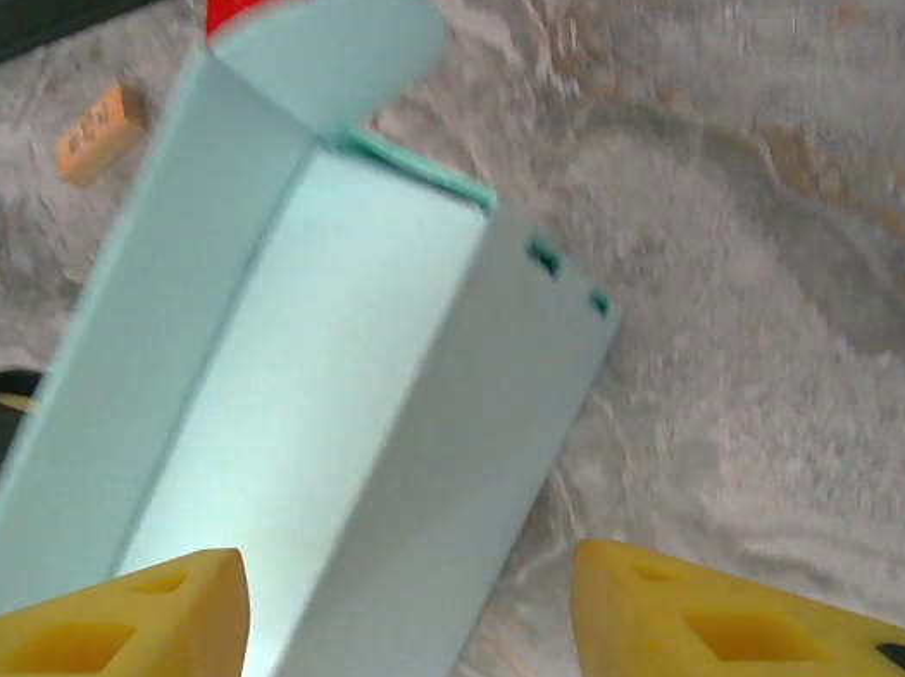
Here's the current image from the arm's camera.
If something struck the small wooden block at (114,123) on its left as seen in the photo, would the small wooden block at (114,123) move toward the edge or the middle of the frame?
The middle.
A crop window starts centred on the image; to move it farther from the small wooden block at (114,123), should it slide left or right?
Right.
